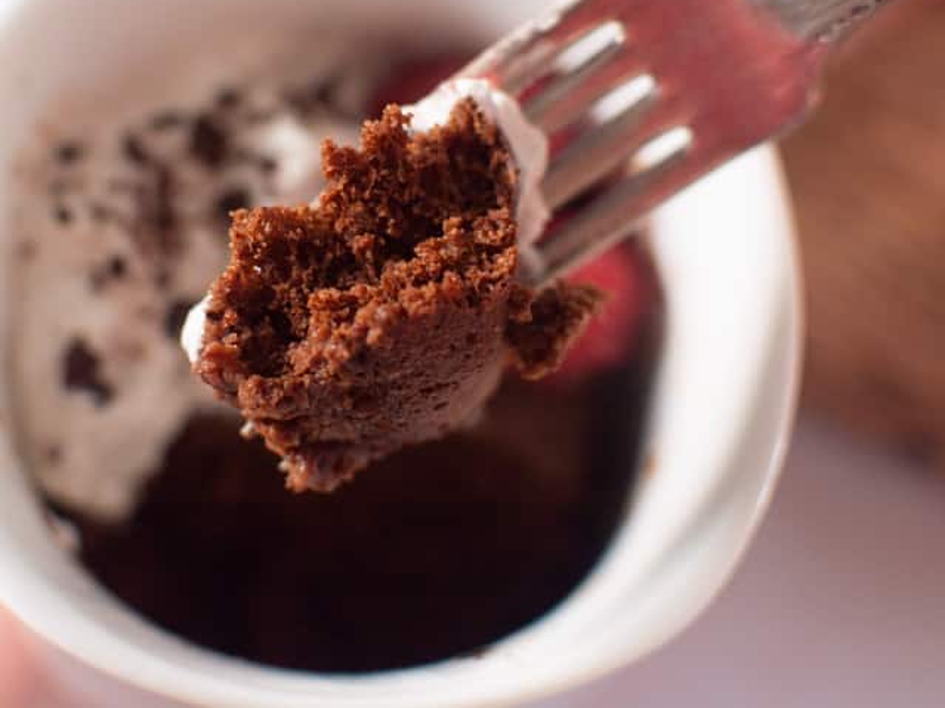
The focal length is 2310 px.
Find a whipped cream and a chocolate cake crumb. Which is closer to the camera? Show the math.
Whipped cream: pixel (147, 247), depth ≈ 24.9 cm
Chocolate cake crumb: pixel (383, 302), depth ≈ 19.5 cm
Compare the depths: 19.5 < 24.9
Closer to the camera: chocolate cake crumb
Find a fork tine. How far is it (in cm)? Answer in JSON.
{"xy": [612, 212], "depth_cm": 22.1}
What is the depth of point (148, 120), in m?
0.256
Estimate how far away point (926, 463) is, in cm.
28.9
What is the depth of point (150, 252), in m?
0.249
